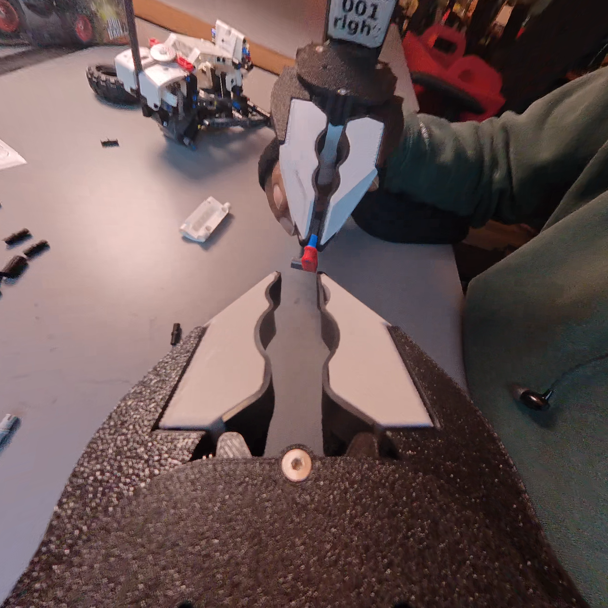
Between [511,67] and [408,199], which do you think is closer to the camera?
[408,199]

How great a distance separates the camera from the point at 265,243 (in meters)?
0.260

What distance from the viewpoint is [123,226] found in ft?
0.740

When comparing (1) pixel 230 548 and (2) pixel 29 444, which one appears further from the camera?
(2) pixel 29 444

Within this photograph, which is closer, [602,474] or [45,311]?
[602,474]

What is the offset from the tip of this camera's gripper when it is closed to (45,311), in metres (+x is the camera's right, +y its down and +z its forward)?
(-0.174, 0.019, 0.019)

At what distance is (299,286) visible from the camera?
24.2cm

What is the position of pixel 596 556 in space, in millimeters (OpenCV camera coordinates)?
(156, 135, 136)

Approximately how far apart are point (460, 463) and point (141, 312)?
206 millimetres

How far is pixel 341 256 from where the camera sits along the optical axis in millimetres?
280

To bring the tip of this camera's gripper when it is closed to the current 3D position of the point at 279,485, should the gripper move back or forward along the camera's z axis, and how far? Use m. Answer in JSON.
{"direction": "back", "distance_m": 0.103}

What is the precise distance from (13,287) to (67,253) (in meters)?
0.040

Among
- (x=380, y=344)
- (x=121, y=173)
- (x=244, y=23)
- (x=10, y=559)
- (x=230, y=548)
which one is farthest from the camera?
(x=244, y=23)

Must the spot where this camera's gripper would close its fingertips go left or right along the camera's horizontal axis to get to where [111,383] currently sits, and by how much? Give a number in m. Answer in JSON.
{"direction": "left", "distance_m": 0.120}

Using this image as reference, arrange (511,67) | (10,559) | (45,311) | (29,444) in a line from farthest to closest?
1. (511,67)
2. (45,311)
3. (29,444)
4. (10,559)

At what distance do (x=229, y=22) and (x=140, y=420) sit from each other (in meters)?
0.760

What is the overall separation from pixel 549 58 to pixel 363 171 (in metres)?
1.136

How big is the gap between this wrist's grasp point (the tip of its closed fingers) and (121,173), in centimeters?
24.5

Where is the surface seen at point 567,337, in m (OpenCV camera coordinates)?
(0.183, 0.023, 0.177)

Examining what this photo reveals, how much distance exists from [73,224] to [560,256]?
15.77 inches

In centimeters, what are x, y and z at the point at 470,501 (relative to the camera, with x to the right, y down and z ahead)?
(3.2, 3.9, 5.0)

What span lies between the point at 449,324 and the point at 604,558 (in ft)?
0.573

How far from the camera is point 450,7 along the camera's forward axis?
345.8 centimetres

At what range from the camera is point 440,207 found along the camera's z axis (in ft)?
1.120

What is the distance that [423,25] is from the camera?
235.7 cm

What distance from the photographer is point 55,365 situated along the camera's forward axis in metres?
0.156

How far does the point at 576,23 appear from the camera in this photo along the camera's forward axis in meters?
0.733
